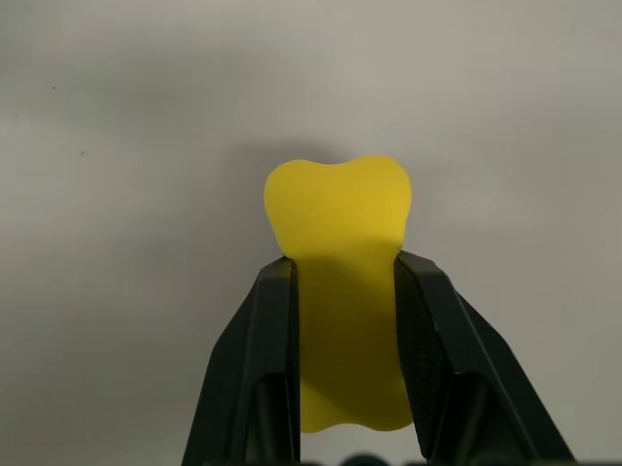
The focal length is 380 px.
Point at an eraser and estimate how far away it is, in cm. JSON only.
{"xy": [337, 213], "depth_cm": 9.1}
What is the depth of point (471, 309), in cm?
7.0
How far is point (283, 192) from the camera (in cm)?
9.3
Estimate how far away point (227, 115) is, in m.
0.12
